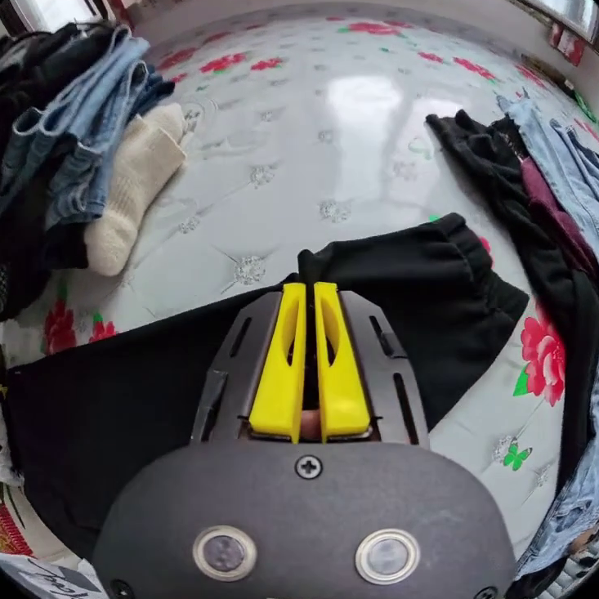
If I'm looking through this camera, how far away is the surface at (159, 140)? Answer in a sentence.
From the lens, the surface at (159, 140) is about 22.3 centimeters away.
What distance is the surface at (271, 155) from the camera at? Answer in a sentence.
The depth of the surface at (271, 155) is 25.8 centimeters.
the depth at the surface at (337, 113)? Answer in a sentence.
In this image, the depth of the surface at (337, 113) is roughly 26.6 centimeters.
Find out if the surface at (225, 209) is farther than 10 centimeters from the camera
yes
